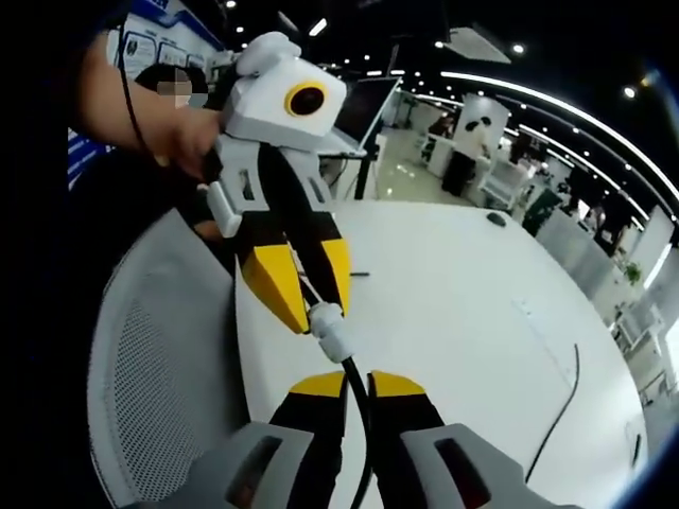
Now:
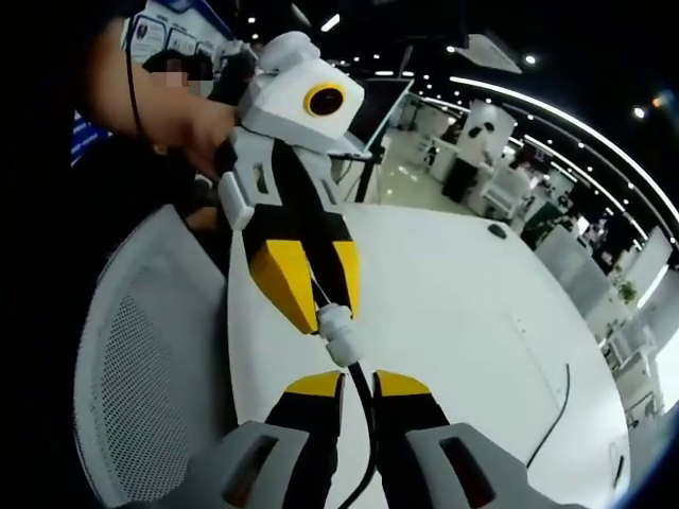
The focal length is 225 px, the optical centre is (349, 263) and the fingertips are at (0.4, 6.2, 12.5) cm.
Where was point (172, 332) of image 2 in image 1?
[184, 332]
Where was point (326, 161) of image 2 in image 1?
[314, 159]
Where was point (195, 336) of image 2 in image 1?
[206, 337]
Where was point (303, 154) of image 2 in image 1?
[290, 153]
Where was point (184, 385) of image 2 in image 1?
[196, 385]
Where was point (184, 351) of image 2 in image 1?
[195, 352]
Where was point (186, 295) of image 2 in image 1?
[196, 298]
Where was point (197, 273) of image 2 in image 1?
[206, 276]
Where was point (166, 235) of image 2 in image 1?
[171, 242]
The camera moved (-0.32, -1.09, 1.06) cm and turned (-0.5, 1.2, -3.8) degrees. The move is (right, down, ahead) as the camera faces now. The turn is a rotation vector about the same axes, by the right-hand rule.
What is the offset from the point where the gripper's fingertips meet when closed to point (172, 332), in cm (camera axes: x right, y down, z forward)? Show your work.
In image 1: (184, 332)
Lens distortion: too large to triangulate
Depth: about 18.6 cm
Right of the camera: about -20.0 cm
Down from the camera: about 7.8 cm
Offset = (right, down, depth) - fingertips = (-20.0, 7.8, 18.6) - (0.4, 6.2, 12.5) = (-20.4, 1.6, 6.1) cm
Between the fingers? no
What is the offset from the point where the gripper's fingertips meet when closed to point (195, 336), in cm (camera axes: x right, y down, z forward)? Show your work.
In image 1: (206, 337)
Lens distortion: too large to triangulate
Depth: about 22.4 cm
Right of the camera: about -19.4 cm
Down from the camera: about 9.2 cm
Offset = (right, down, depth) - fingertips = (-19.4, 9.2, 22.4) - (0.4, 6.2, 12.5) = (-19.8, 3.0, 9.9) cm
Between the fingers? no
